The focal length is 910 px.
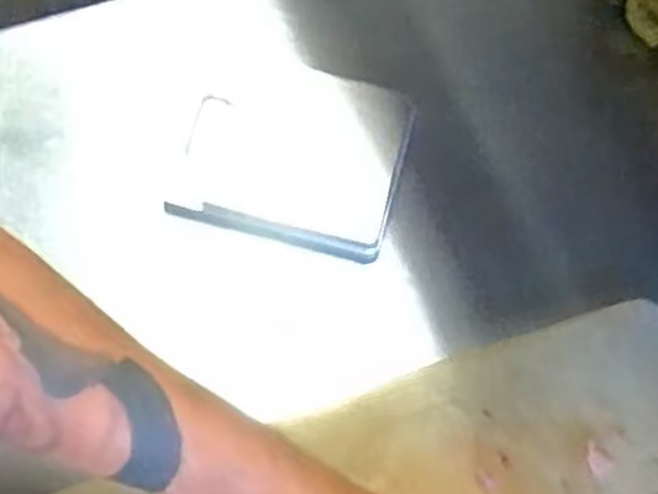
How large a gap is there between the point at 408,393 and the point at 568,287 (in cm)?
19.4

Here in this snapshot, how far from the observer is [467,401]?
464 millimetres

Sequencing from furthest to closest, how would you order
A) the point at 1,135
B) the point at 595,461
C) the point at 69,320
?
1. the point at 1,135
2. the point at 595,461
3. the point at 69,320

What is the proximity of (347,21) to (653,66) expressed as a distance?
19.7cm

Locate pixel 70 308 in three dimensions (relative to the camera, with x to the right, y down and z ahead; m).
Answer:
(-0.100, 0.024, 0.350)

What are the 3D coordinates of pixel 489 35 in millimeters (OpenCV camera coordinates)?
(105, -139, 603)

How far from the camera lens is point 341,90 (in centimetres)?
52.9

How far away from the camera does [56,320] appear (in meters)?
0.343

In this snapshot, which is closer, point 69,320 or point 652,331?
point 69,320

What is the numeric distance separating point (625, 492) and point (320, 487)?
17.6 centimetres

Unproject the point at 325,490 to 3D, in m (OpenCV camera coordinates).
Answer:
(-0.002, 0.097, 0.364)

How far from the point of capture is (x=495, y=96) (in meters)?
0.604

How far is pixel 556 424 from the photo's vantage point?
464 mm

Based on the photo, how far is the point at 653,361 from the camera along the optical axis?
478 millimetres

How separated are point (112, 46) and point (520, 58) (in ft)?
0.859

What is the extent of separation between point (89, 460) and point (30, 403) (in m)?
0.035

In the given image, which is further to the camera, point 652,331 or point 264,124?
point 264,124

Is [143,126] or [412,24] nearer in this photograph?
[143,126]

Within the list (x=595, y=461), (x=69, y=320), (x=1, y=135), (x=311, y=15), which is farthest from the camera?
(x=311, y=15)

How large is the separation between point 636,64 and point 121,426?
41.4 centimetres

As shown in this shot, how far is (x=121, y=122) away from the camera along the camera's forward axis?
0.533 meters

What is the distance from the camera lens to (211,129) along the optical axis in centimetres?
52.9

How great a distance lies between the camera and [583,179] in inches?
23.74
